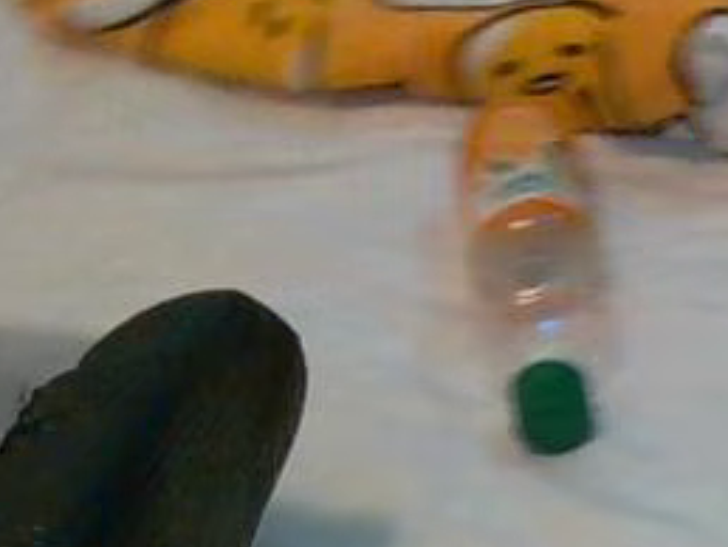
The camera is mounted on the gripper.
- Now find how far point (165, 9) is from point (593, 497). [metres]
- 0.482 metres
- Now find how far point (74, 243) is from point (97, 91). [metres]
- 0.187 metres
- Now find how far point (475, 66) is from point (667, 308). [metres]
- 0.197 metres
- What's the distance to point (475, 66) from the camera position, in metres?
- 0.594 metres
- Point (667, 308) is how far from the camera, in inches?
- 17.8 inches
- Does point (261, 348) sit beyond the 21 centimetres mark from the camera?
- No
